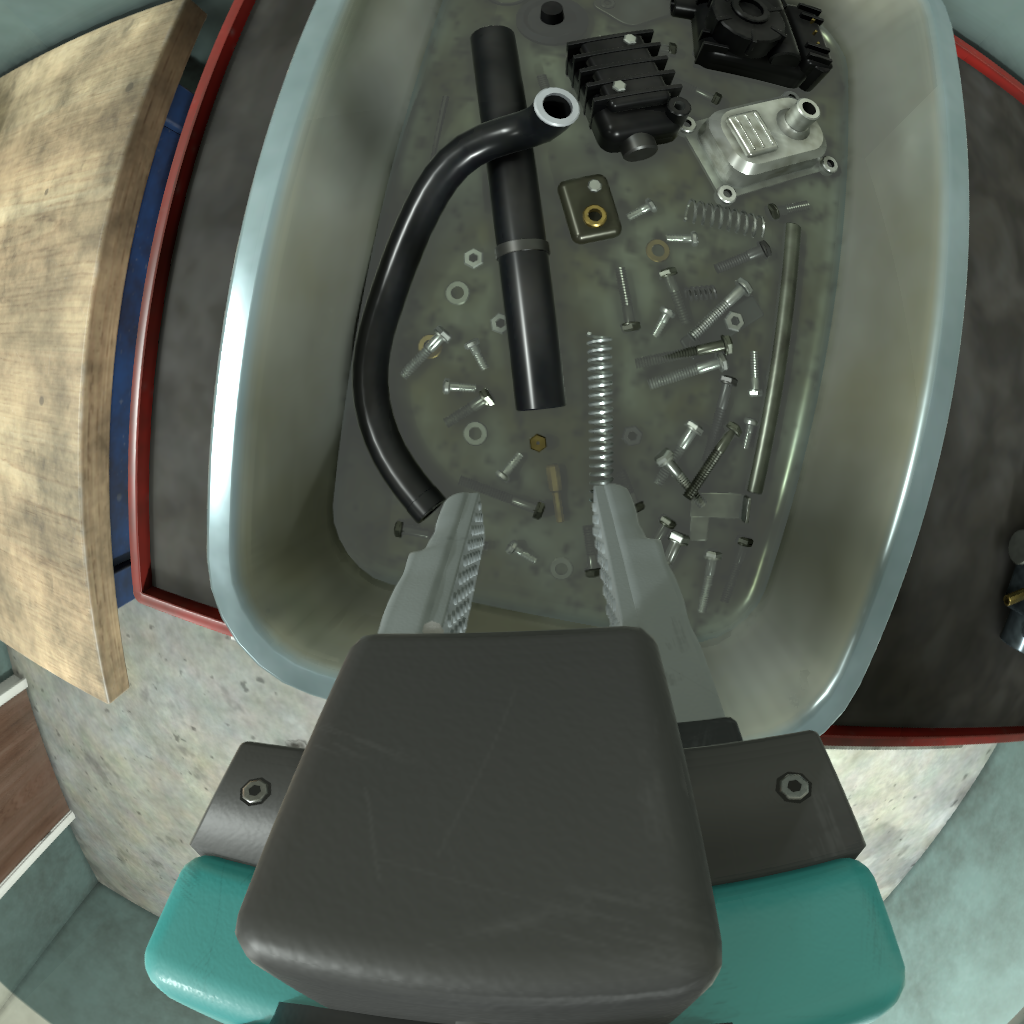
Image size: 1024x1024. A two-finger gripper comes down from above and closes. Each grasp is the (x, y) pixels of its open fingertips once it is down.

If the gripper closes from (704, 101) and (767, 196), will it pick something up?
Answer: Yes

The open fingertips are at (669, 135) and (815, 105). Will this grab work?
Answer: No

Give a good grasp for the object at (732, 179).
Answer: [[734, 89], [792, 193]]

